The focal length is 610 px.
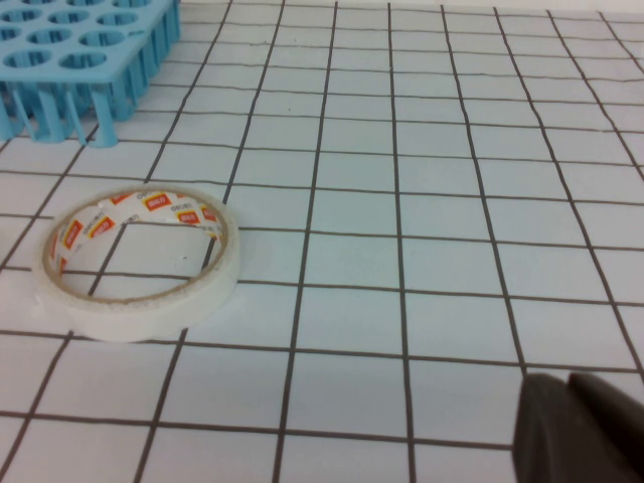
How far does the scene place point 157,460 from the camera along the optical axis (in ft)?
0.720

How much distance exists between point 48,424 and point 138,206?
126mm

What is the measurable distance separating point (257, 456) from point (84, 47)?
11.28 inches

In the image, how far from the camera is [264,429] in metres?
0.230

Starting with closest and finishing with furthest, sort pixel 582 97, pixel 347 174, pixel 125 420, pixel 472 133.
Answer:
pixel 125 420 → pixel 347 174 → pixel 472 133 → pixel 582 97

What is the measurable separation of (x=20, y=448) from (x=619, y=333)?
25.0cm

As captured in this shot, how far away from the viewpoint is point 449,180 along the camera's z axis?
0.360 meters

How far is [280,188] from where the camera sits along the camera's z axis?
350mm

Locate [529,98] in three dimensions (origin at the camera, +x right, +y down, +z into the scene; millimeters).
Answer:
(155, -108, 441)

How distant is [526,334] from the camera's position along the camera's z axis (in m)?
0.271

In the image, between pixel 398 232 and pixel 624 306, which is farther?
pixel 398 232

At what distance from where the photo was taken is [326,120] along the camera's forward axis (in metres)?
0.410

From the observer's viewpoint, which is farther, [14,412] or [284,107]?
[284,107]

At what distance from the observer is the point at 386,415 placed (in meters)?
0.237

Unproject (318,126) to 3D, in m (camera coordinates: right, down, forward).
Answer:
(0.003, -0.081, 0.404)

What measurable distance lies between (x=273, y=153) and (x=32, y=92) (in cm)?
15.0

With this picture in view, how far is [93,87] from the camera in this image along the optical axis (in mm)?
360

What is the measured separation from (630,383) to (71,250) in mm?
260

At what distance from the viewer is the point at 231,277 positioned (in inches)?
11.11

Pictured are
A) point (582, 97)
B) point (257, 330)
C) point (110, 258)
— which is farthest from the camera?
point (582, 97)

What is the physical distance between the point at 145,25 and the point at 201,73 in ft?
0.188

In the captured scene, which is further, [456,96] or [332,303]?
[456,96]

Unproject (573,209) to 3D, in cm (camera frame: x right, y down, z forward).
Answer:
(14.4, -2.1, 34.1)
